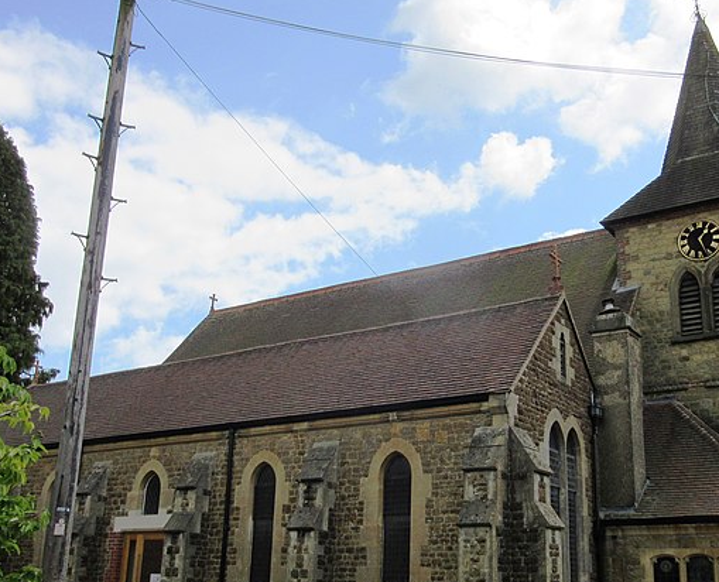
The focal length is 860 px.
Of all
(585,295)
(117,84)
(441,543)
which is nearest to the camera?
(117,84)

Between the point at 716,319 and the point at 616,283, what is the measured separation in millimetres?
3127

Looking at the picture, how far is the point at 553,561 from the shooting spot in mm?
15232

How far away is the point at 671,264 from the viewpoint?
23407mm

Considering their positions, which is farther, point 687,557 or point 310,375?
point 310,375

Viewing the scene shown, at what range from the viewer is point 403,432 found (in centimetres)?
1768

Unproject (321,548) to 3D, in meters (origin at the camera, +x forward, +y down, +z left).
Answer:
(17.40, 5.29, 0.78)

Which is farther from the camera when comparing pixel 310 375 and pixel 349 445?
pixel 310 375

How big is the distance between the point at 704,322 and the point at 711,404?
226 cm

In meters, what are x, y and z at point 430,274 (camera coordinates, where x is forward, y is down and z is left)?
(30.33, -0.57, -2.52)

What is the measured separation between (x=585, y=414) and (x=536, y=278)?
7010 mm

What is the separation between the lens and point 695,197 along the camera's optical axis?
2334cm

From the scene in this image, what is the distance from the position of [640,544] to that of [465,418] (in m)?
5.43

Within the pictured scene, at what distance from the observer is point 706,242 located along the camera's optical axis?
23011 mm

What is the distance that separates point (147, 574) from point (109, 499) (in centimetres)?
259

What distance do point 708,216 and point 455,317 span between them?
794 cm

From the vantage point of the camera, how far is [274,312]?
110 ft

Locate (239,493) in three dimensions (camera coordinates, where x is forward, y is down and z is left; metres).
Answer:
(19.99, 4.74, 2.80)

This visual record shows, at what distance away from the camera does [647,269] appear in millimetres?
23808

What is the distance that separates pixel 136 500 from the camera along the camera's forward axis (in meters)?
22.1

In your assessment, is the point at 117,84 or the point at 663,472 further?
the point at 663,472

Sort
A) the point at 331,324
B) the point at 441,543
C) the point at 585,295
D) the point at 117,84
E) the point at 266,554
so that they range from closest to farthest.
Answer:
the point at 117,84 → the point at 441,543 → the point at 266,554 → the point at 585,295 → the point at 331,324

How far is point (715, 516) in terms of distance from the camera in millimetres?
17525
